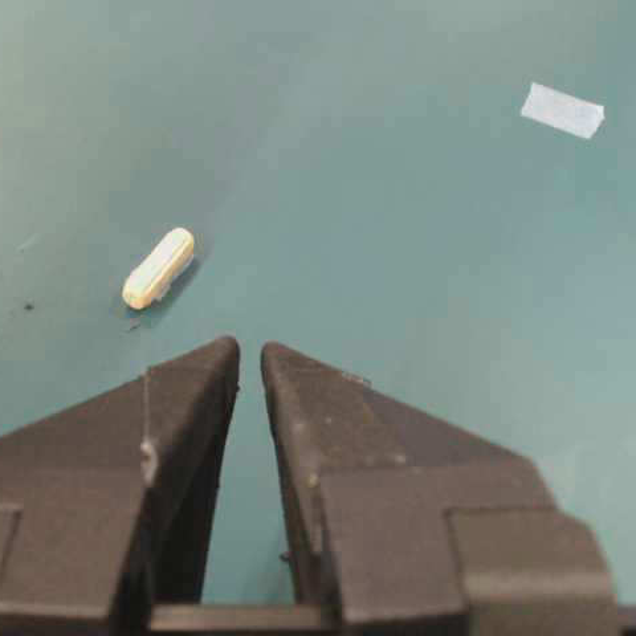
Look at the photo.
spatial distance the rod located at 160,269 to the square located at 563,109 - 0.16 m.
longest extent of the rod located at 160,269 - 0.03 m.
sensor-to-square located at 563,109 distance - 0.30 m.
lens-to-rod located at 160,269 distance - 0.22 m.
